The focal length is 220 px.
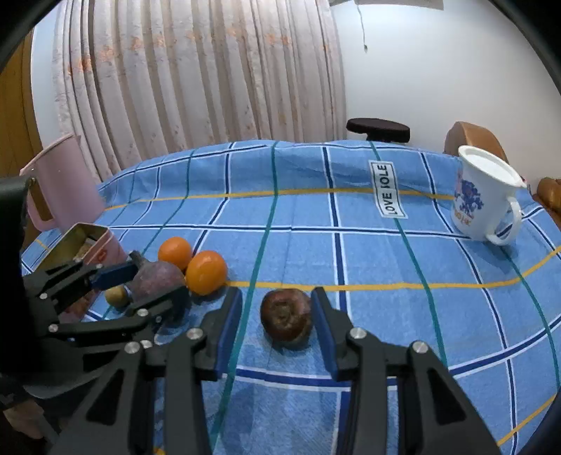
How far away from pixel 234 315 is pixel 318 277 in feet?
0.33

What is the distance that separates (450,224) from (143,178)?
53.4 cm

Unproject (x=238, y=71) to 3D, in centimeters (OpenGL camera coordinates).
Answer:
(-21.6, 104.5, -101.4)

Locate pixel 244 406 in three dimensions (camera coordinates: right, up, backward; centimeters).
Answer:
(-1.8, -10.6, -10.4)

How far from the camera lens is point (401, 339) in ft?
0.40

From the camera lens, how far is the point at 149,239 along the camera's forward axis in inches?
10.23

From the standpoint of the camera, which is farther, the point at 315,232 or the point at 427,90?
the point at 427,90

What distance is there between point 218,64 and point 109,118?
0.73 m

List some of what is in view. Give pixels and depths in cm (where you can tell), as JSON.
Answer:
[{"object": "dark round stool", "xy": [378, 128], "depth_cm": 153.2}, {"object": "pink pitcher", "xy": [61, 185]}, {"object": "small yellow-green fruit", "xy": [116, 296], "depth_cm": 16.7}, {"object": "brown round fruit", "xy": [286, 317], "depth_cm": 12.1}, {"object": "curtain", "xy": [196, 77], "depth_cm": 89.6}, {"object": "white mug", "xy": [486, 199]}]

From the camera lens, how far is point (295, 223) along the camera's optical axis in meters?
0.25

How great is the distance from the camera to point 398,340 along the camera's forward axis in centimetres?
12.2

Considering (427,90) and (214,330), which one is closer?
(214,330)

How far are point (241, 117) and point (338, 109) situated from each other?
1.34 metres

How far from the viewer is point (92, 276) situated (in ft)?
0.40

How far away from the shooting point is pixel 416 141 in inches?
70.76

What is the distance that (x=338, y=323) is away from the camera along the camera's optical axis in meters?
0.08

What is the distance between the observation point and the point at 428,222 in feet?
0.71

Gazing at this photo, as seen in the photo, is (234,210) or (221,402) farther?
(234,210)
